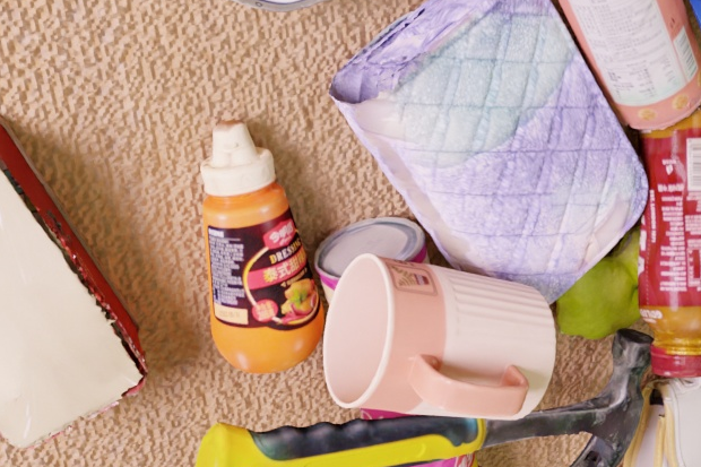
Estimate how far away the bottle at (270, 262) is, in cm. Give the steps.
Edges: (241, 121), (259, 372)
Actual size ≈ 14.7 cm
Size in pixels = √((259 − 241)² + (372 − 121)²) = 252 px
Focal length ≈ 1040 px
Distance = focal length × actual size ÷ size in pixels = 1040 × 14.7 ÷ 252 = 60.7 cm
